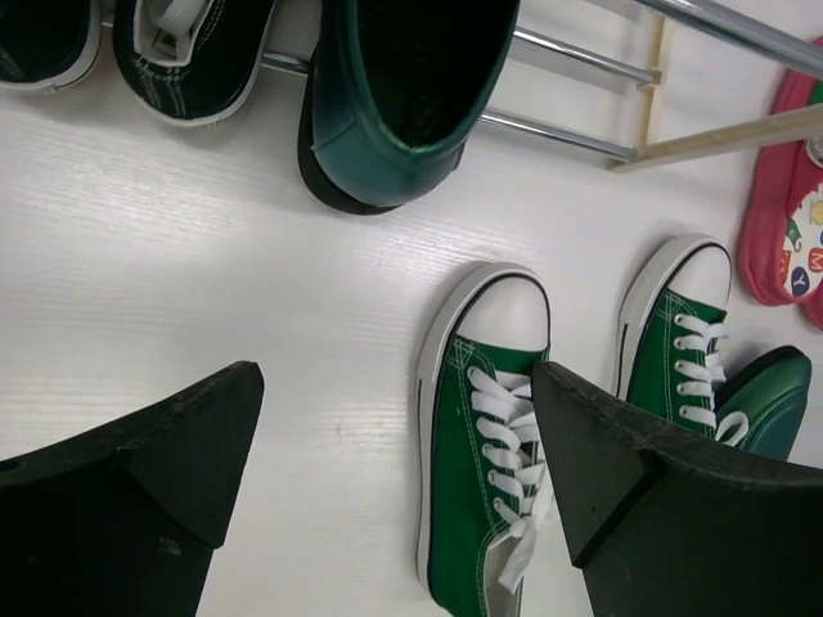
Q1. If the teal loafer seen at <404, 73> were nudged slightly to the right from the camera's view, would the teal loafer seen at <404, 73> and the silver rod seen at <704, 19> end up further apart or closer together?
a) further apart
b) closer together
A1. b)

Q2. Counting the green sneaker seen at <673, 314> and the teal loafer seen at <404, 73>, how many lie further right in the image than the teal loafer seen at <404, 73>: none or one?
a) none
b) one
A2. b)

Q3. Imagine walking toward the camera from a point far beyond both objects along its line of sight. Which would you reach first, the flip-flop seen at <781, 237> or the silver rod seen at <704, 19>?
a) the flip-flop
b) the silver rod
A3. a)

Q4. Is the gripper's horizontal pixel coordinate larger or smaller than the flip-flop seen at <781, 237>'s, when x is measured from the right edge of the camera image?
a) larger
b) smaller
A4. a)

